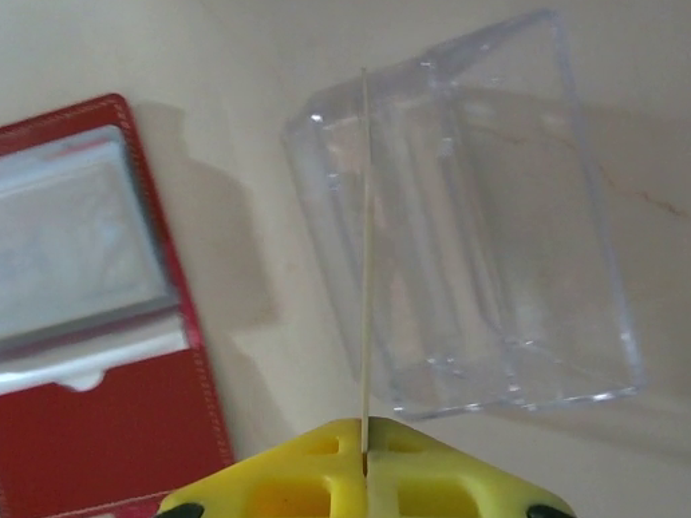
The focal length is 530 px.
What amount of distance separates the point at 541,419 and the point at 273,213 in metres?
0.132

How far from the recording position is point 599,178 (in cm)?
19.0

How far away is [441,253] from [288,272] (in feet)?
0.192

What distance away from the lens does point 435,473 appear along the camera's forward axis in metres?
0.071

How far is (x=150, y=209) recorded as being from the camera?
20.2 centimetres

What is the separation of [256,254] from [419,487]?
14.4 cm

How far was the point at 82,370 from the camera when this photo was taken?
21.0 centimetres

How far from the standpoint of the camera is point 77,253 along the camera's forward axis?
0.196 meters

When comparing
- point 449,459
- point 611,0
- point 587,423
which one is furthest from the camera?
point 587,423

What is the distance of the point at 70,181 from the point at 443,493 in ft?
0.581

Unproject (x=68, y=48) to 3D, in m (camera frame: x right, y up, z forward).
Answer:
(-0.104, 0.079, 0.198)

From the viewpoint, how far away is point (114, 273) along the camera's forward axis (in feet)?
0.643

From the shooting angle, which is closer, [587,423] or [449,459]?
[449,459]

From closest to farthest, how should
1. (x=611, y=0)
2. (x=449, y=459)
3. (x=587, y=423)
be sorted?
(x=449, y=459)
(x=611, y=0)
(x=587, y=423)

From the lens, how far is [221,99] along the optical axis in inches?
7.72

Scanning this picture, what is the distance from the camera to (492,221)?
19.4 cm

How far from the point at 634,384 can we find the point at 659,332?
0.022m

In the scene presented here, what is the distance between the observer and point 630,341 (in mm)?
197

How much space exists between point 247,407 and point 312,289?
56 millimetres

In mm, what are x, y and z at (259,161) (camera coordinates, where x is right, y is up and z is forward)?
(-32, 37, 198)

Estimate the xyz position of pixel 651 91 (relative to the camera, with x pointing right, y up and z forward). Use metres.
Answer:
(0.109, 0.060, 0.184)

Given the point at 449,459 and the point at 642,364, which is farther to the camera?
the point at 642,364
